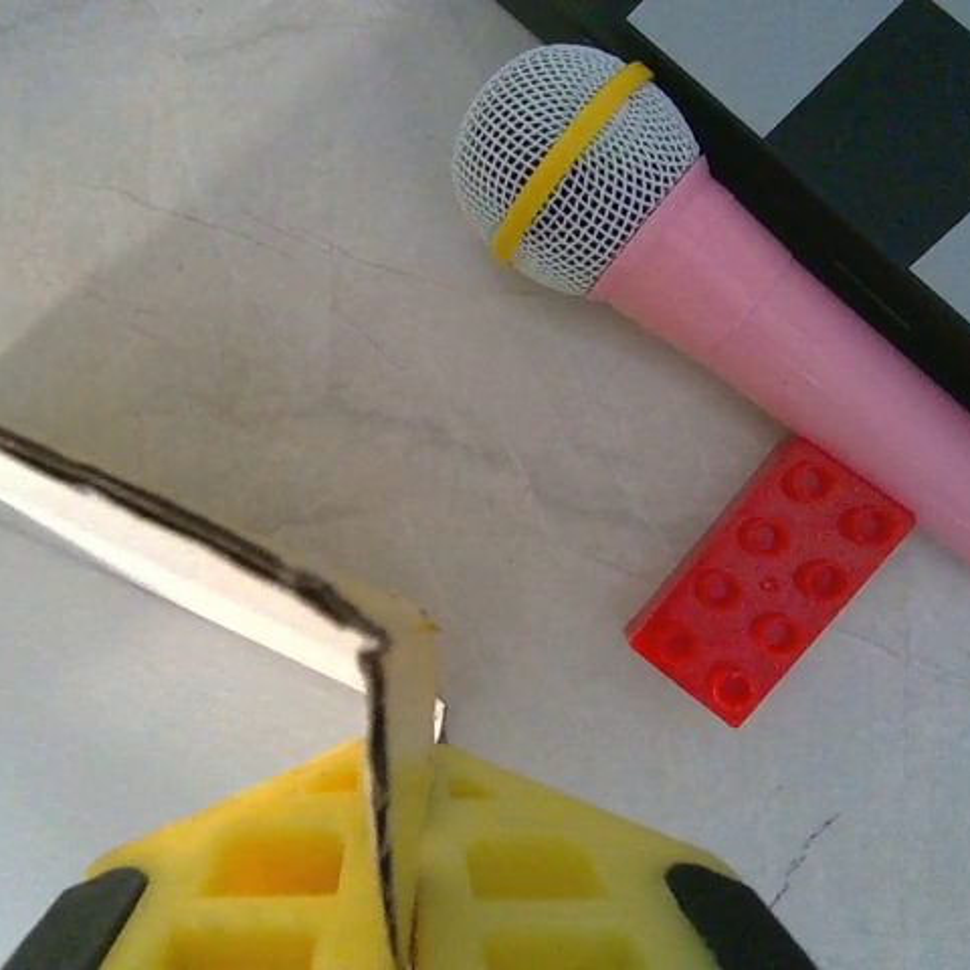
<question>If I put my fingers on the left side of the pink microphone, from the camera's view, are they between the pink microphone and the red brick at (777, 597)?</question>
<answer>no</answer>
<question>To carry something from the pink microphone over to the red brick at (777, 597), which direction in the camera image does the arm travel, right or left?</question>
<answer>right</answer>
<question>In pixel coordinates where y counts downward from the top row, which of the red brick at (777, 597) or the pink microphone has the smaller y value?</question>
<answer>the pink microphone</answer>
